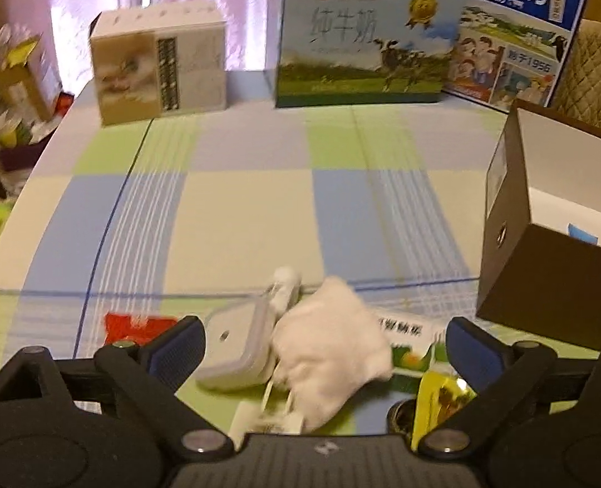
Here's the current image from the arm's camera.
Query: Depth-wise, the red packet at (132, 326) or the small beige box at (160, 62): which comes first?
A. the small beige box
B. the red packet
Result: B. the red packet
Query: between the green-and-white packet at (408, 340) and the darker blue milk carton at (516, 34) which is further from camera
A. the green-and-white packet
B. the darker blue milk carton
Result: B. the darker blue milk carton
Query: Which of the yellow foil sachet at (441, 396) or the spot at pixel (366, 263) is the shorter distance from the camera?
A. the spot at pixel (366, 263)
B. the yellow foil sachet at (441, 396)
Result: B. the yellow foil sachet at (441, 396)
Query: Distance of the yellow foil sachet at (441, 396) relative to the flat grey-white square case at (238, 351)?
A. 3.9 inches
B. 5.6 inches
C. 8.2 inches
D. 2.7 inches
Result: B. 5.6 inches
